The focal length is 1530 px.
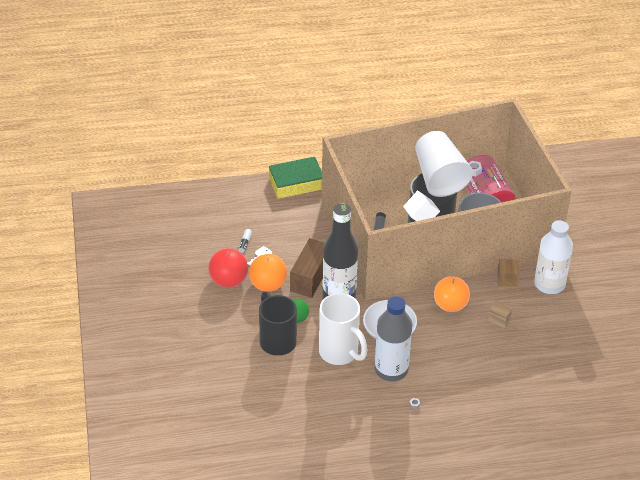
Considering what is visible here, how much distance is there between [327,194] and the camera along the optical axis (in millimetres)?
2860

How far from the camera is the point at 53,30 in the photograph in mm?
4301

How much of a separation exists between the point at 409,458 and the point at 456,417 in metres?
0.118

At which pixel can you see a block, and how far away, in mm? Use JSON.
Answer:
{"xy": [308, 269], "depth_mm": 2733}

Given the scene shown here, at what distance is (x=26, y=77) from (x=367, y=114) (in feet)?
3.060

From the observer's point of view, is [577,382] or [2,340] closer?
[577,382]

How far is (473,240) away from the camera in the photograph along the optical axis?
2727 mm

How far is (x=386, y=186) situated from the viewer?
9.630 feet

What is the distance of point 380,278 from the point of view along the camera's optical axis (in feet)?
8.931

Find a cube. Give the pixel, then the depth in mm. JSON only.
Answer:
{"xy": [508, 272], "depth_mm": 2759}

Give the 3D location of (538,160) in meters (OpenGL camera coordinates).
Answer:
(0.401, 0.146, -2.814)

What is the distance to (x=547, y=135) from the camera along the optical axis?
402.7cm

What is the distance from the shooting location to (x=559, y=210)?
2.742 metres

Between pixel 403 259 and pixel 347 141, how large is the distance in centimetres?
26.2

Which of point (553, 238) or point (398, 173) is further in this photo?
point (398, 173)

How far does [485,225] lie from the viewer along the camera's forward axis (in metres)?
2.708

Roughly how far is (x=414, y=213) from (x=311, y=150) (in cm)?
127.6

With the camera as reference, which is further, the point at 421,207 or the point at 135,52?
the point at 135,52

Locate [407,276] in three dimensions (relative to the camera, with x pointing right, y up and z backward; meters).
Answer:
(0.157, -0.065, -2.741)
